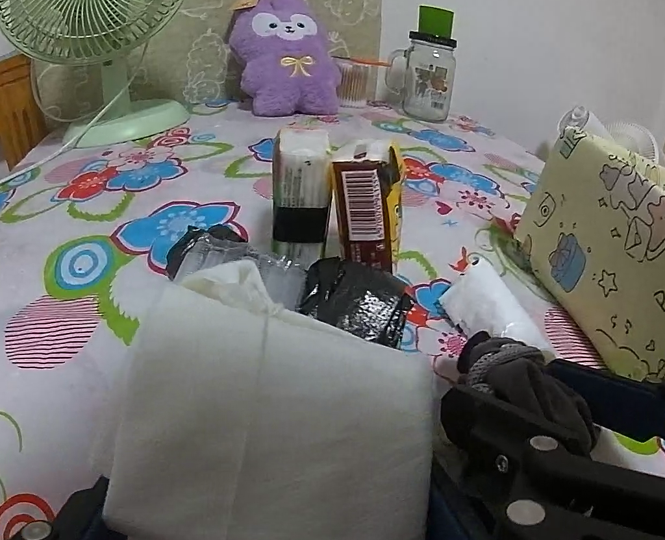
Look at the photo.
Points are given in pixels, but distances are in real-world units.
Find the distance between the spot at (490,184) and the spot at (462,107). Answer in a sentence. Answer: The actual distance between the spot at (490,184) and the spot at (462,107) is close to 454 mm.
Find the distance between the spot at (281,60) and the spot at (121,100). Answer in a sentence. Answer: The actual distance between the spot at (281,60) and the spot at (121,100) is close to 211 mm.
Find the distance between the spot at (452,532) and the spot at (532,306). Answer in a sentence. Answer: The actual distance between the spot at (452,532) and the spot at (532,306) is close to 181 mm.
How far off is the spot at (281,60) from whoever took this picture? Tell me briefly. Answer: The scene depth at the spot at (281,60) is 480 mm.
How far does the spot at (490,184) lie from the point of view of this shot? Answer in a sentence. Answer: The image puts the spot at (490,184) at a depth of 378 mm.
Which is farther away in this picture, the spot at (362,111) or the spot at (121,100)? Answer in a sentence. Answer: Between the spot at (362,111) and the spot at (121,100), the more distant from the lens is the spot at (362,111).
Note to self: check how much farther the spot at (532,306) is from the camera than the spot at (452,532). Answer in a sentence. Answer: Measured from the camera, the spot at (532,306) sits behind the spot at (452,532) by 151 mm.
